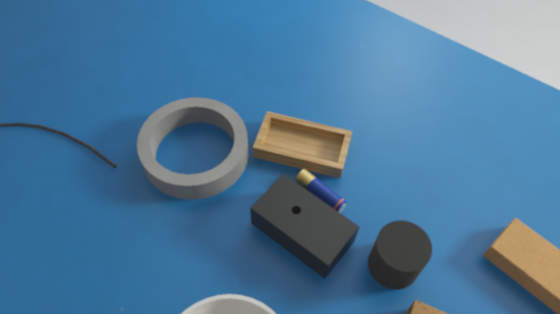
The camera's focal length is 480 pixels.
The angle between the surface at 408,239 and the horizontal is 0°.
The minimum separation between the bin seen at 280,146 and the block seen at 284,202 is 2.8 centimeters.
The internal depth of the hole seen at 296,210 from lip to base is 1.0 centimeters.
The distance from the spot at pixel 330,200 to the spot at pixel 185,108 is 16.4 centimeters.
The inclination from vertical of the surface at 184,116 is 0°.
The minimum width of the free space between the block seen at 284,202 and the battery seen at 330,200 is 0.9 centimeters.
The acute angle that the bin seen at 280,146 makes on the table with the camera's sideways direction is 16°.
